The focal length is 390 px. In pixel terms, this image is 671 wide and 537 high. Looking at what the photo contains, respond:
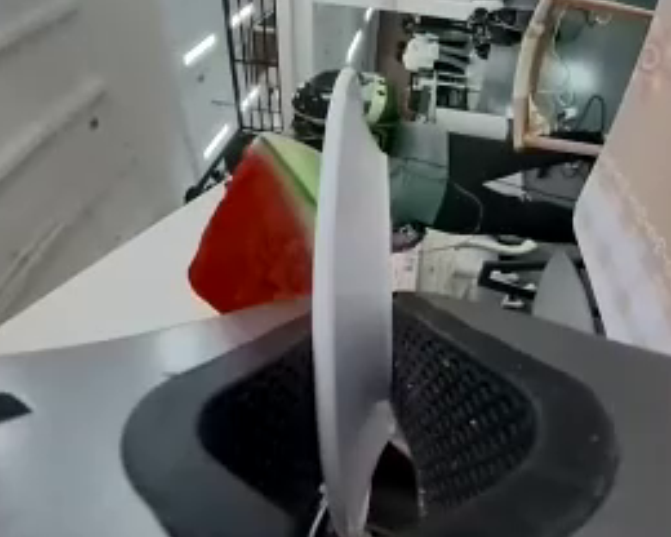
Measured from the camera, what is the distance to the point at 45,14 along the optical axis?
415.5 cm

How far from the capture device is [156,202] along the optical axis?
802.6 cm

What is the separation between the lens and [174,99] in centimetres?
649.8

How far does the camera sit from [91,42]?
524.6 cm

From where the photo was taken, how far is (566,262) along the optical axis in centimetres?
103.5

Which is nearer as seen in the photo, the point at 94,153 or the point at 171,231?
the point at 171,231

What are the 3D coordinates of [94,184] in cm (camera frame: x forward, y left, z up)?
(643.2, 426.3, 116.8)

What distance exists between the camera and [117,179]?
6.909 m

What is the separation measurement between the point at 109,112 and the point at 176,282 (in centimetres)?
518.5

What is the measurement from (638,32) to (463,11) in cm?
304.4

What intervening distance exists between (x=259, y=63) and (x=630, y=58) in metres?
4.969

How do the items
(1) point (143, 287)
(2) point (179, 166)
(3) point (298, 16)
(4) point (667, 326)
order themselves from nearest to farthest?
(4) point (667, 326), (1) point (143, 287), (3) point (298, 16), (2) point (179, 166)

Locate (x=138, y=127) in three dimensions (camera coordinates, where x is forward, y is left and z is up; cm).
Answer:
(676.4, 379.3, 236.5)

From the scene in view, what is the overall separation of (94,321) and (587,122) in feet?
10.543

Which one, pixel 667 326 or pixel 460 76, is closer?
pixel 667 326

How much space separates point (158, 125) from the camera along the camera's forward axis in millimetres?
6917

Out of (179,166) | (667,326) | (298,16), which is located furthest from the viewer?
(179,166)

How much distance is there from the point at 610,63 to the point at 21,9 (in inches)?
263.22

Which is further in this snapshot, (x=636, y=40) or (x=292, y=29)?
(x=292, y=29)

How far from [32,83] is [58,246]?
266.7 centimetres

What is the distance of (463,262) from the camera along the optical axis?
2579 millimetres

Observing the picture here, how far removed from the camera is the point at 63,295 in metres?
2.714

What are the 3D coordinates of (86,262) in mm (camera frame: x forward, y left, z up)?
(6864, 4463, -165)
